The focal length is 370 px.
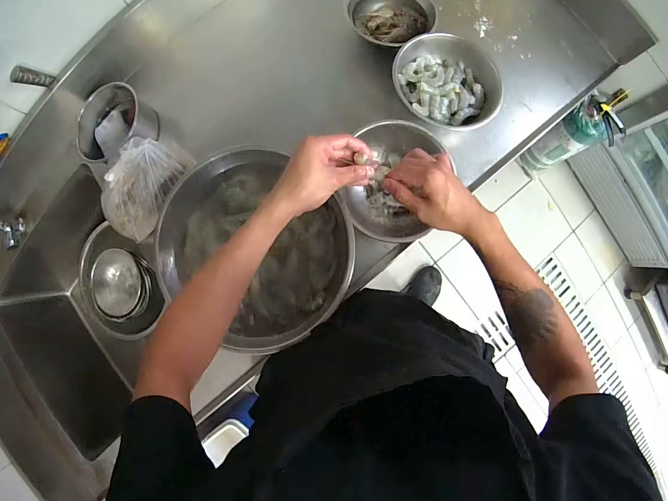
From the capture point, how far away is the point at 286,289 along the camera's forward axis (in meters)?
0.583

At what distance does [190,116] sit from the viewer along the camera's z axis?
756 millimetres

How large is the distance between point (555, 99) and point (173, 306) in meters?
0.778

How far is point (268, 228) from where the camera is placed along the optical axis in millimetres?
405

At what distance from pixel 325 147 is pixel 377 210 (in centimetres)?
22.8

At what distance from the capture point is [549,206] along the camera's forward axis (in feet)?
4.681

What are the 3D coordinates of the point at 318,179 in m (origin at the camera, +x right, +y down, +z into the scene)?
(-0.017, -0.080, 0.414)

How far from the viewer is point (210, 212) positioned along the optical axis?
23.12 inches

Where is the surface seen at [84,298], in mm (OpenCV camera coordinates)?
(-746, 125, 918)

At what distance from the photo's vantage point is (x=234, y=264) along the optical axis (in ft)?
1.306

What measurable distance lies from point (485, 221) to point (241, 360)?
1.572 feet

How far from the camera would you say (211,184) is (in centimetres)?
56.7

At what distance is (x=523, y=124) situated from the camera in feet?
2.071

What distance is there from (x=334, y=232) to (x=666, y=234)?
4.717 feet

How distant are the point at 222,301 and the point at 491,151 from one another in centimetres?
54.6

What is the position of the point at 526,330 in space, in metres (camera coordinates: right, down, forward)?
(0.230, 0.093, 0.394)

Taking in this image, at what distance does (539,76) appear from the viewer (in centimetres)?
62.8
